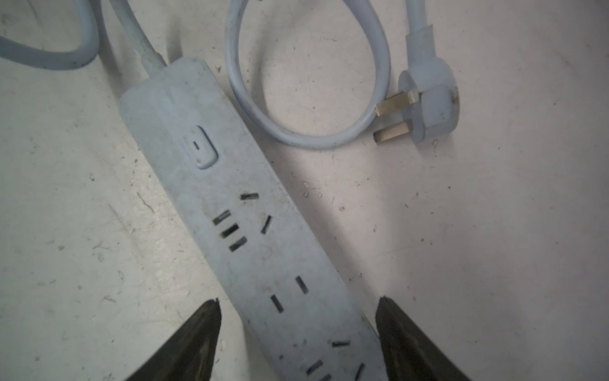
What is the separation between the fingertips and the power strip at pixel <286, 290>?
1.4 centimeters.
